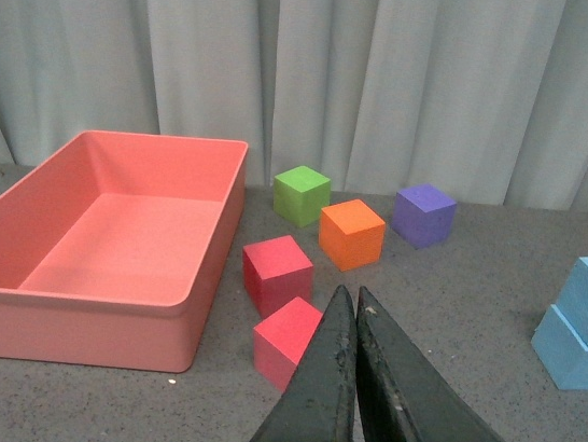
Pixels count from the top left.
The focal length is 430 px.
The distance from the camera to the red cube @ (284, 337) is 38 centimeters.
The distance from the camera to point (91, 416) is 37 centimeters.
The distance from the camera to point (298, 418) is 6 centimeters.
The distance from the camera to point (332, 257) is 56 centimeters.
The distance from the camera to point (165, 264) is 54 centimeters.
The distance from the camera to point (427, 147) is 68 centimeters.
